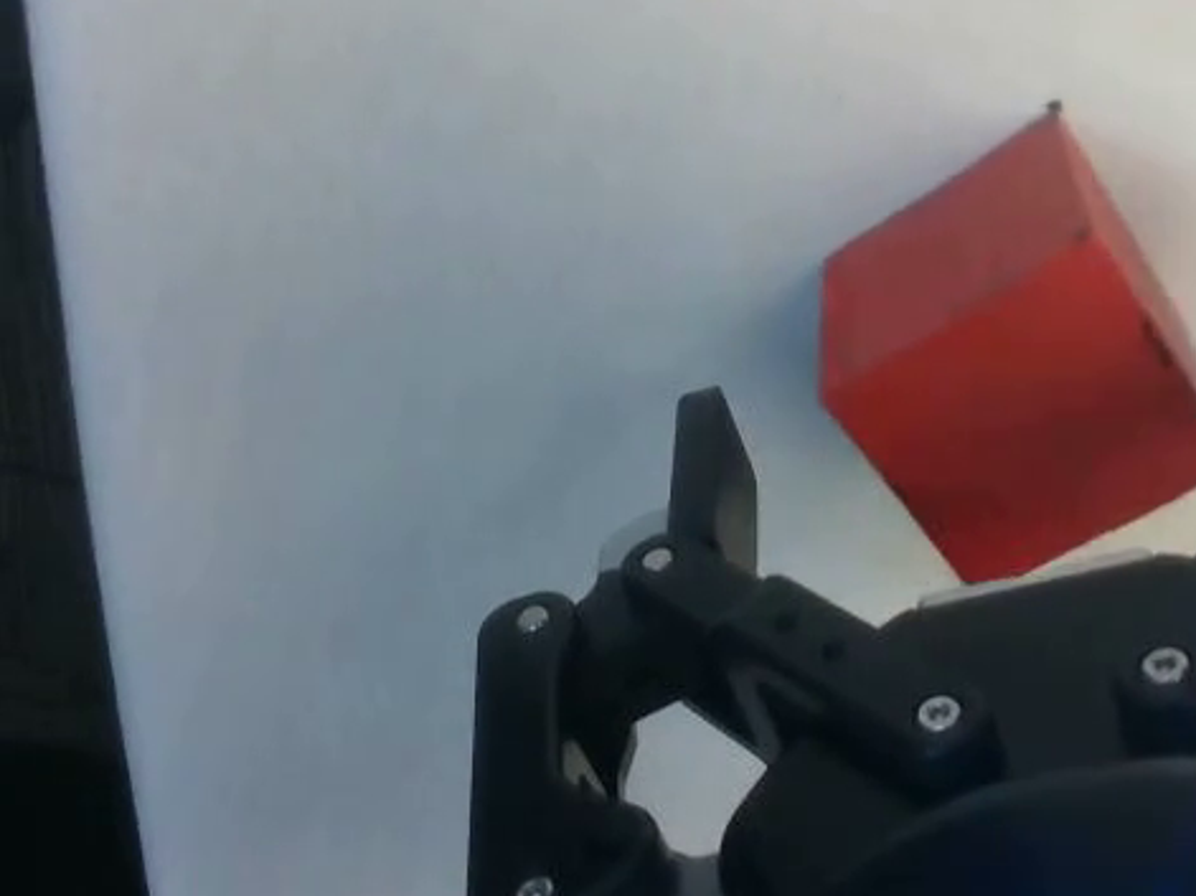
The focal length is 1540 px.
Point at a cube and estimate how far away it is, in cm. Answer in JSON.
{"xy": [1024, 351], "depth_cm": 22.9}
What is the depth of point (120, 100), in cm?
26.5
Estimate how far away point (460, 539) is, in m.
0.315
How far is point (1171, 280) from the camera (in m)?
0.278
